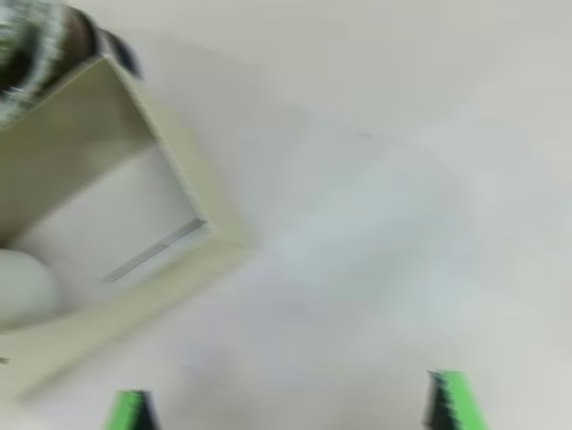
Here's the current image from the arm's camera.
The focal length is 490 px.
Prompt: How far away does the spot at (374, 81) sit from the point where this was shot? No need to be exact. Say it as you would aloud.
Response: Two hundred fifty-one millimetres

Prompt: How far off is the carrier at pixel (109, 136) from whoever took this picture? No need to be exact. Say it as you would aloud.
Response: Two hundred thirty-four millimetres

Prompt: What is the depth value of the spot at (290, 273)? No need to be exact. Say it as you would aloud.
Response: Two hundred thirty-nine millimetres

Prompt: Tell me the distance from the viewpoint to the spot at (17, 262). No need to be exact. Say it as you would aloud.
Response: Two hundred twenty-eight millimetres

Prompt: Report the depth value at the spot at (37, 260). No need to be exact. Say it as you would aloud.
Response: Two hundred fifty-four millimetres

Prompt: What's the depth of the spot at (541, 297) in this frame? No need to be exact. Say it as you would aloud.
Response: Two hundred twenty millimetres

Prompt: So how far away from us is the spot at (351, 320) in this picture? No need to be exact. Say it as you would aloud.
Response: Two hundred thirty-one millimetres

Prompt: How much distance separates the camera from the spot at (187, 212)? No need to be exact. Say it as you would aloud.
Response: Two hundred fifty-one millimetres

